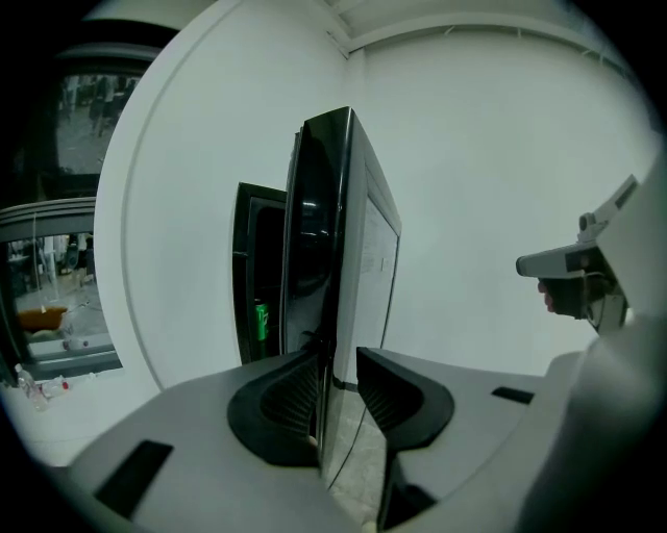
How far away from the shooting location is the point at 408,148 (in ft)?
2.218

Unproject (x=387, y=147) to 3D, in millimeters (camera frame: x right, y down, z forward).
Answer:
(289, -691, 734)

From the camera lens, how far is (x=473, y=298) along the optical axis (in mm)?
565

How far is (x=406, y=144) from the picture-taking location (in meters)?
0.674

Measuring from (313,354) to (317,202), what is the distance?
10.0cm

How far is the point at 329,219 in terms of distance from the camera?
96 mm

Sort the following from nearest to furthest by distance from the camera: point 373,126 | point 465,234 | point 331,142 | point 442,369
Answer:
point 442,369
point 331,142
point 465,234
point 373,126

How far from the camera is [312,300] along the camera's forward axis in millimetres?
102

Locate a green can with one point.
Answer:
[258,319]

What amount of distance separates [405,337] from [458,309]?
291mm

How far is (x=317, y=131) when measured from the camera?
0.298 ft

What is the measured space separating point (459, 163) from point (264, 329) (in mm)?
1057

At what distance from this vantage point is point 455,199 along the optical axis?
1.921 feet

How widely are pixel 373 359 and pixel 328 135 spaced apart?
0.153m

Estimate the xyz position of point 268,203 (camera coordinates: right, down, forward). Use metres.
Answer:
(-0.109, -0.107, 0.232)

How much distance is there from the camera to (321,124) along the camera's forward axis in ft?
0.295

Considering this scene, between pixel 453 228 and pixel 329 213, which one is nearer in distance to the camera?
pixel 329 213

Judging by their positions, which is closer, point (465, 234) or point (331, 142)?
point (331, 142)
